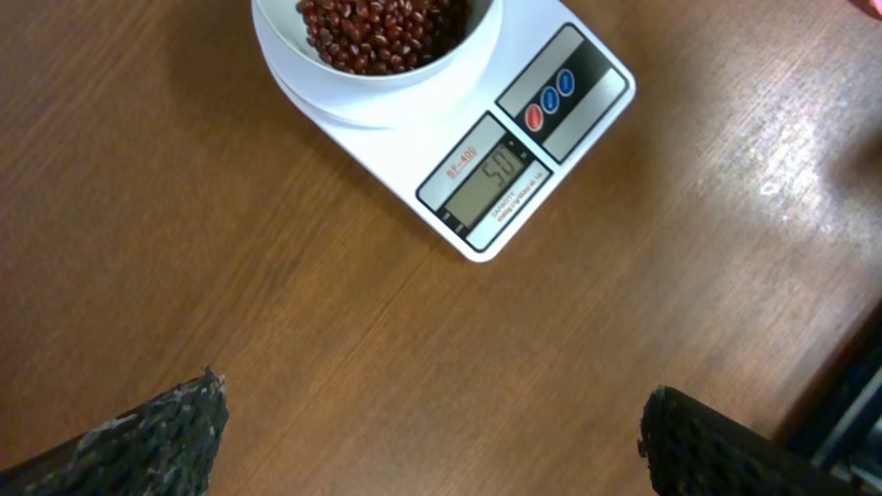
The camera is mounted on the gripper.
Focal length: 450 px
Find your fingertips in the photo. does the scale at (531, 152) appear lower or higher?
higher
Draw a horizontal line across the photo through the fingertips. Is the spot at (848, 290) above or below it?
above
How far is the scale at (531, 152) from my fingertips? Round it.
0.21 meters
